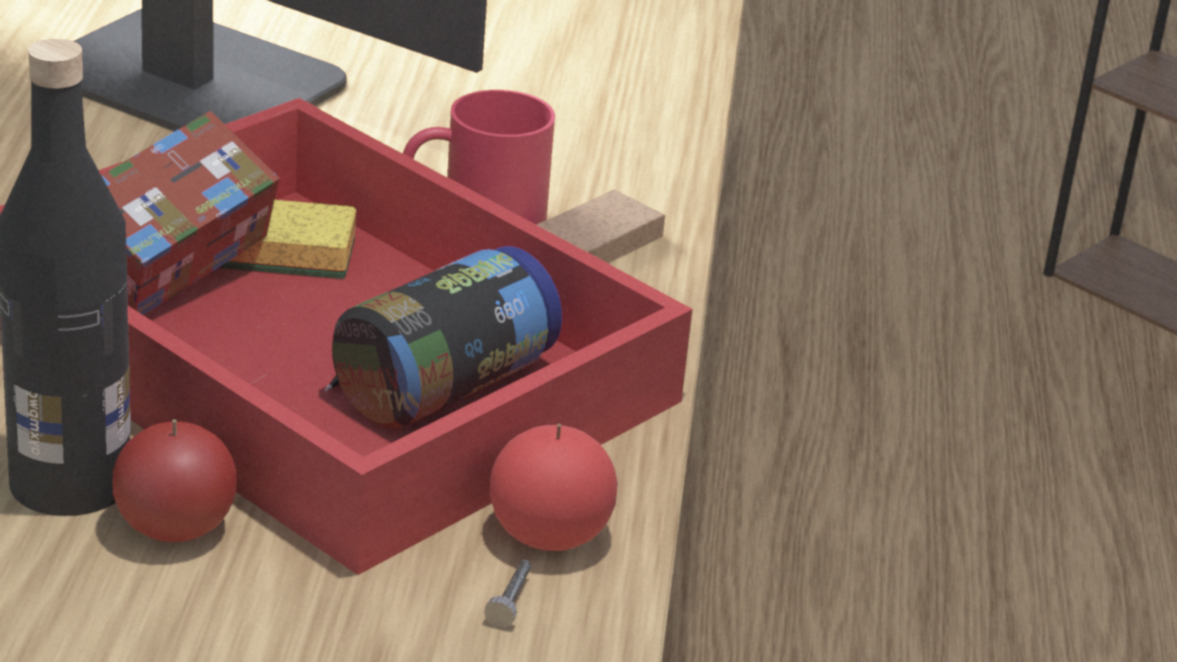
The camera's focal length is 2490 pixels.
Which one is more distant from the lens: the bottle at x=62, y=305 or the mug at x=499, y=148? The mug is further away.
Which one is more distant from the lens: the box at x=189, y=208 or the bolt at x=504, y=604? The box is further away.
Which one is more distant from the lens: pixel x=454, y=376 or pixel x=11, y=126? Pixel x=11, y=126 is further away.
Which one is more distant from the lens: pixel x=550, y=204 or pixel x=100, y=429? Pixel x=550, y=204 is further away.
